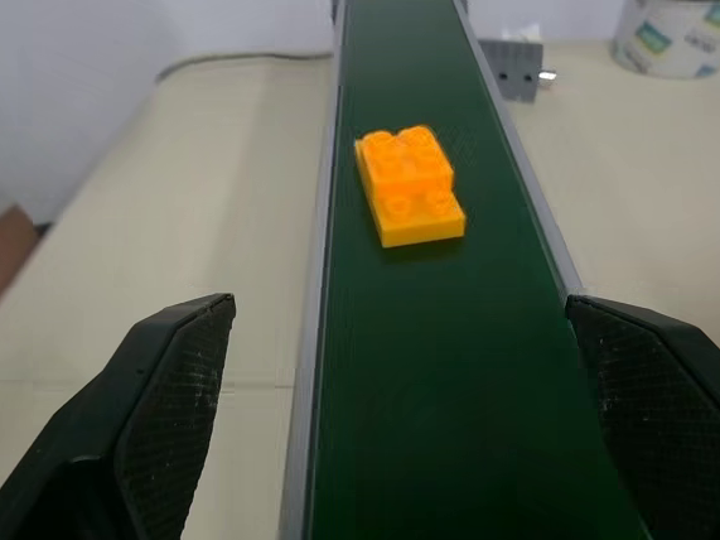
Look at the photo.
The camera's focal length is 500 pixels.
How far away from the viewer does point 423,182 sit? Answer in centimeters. ~18.2 cm
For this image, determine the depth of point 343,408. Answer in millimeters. ~130 mm
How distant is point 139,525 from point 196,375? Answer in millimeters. ~24 mm
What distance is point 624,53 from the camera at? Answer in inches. ~17.5 in
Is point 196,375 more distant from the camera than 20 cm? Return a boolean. False
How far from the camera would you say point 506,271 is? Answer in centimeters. ~16.8 cm
